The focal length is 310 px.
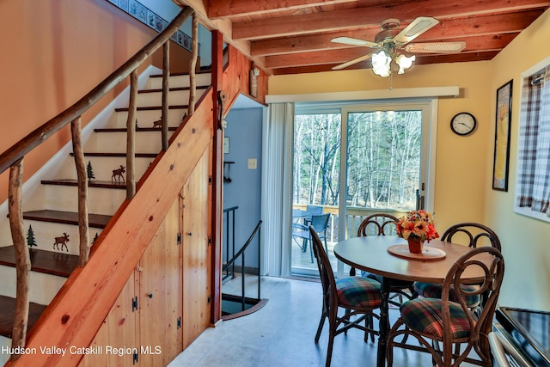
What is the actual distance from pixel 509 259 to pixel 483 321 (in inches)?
50.2

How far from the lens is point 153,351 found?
79.3 inches

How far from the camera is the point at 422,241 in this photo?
6.87 ft

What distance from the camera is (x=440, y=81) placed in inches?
132

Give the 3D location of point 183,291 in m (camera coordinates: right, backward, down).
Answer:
(-0.68, -2.31, 0.80)

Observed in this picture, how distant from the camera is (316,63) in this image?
3396 millimetres

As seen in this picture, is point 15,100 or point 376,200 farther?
point 376,200

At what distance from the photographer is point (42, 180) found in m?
2.25

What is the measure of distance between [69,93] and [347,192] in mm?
2921

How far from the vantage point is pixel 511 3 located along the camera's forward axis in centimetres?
220

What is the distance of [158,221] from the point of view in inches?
79.5

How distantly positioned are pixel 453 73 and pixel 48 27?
3.70m

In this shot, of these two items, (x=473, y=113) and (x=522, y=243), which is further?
(x=473, y=113)

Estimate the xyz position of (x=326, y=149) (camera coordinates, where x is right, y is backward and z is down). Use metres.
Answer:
(0.64, -3.83, -0.41)

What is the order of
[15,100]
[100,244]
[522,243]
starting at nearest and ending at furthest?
1. [100,244]
2. [15,100]
3. [522,243]

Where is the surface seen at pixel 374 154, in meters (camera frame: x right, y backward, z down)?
(1.16, -3.63, -0.34)

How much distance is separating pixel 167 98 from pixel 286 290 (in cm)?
243

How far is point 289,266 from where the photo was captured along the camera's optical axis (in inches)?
154

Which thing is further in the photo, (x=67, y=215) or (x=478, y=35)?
(x=478, y=35)

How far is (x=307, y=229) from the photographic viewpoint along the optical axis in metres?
3.96

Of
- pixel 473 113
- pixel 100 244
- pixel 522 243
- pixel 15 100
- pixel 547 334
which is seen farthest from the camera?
pixel 473 113

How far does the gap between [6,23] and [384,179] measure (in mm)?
3546

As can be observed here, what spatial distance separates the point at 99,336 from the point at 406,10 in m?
2.95
